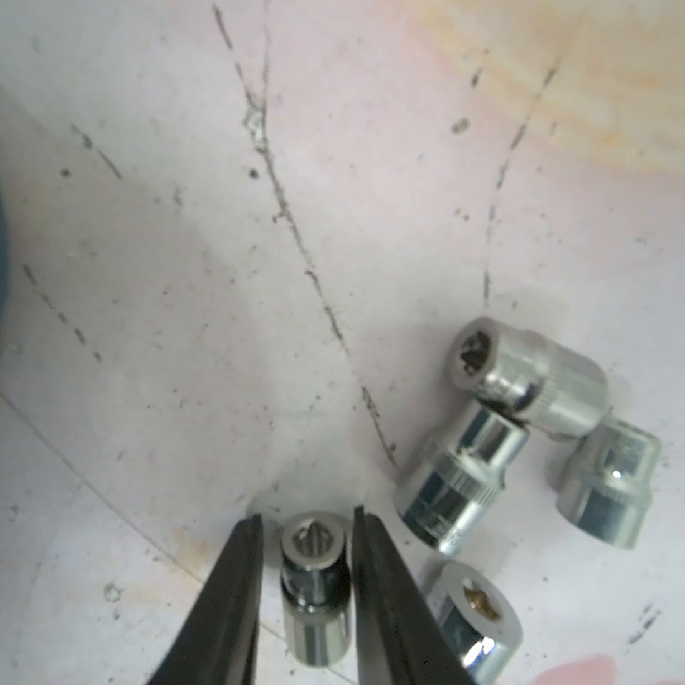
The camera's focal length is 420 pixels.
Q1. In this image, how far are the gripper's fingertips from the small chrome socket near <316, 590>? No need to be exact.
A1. 1 cm

